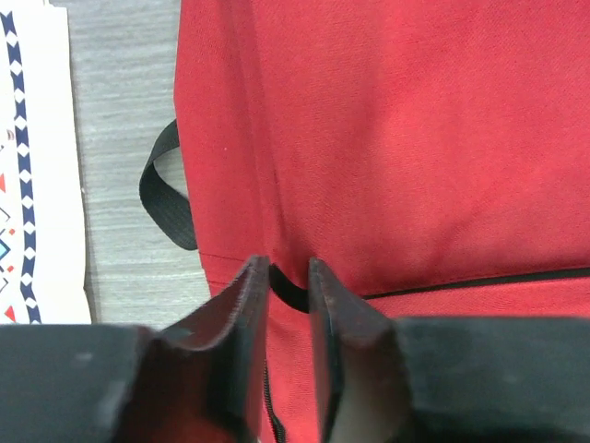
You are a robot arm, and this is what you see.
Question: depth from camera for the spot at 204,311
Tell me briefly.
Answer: The depth of the spot at 204,311 is 9.0 cm.

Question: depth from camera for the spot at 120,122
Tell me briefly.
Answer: The depth of the spot at 120,122 is 24.5 cm.

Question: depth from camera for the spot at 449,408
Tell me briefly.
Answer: The depth of the spot at 449,408 is 3.0 cm.

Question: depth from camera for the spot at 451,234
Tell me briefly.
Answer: The depth of the spot at 451,234 is 15.1 cm.

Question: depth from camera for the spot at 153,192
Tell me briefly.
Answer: The depth of the spot at 153,192 is 24.3 cm.

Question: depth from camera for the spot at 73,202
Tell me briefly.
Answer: The depth of the spot at 73,202 is 25.1 cm.

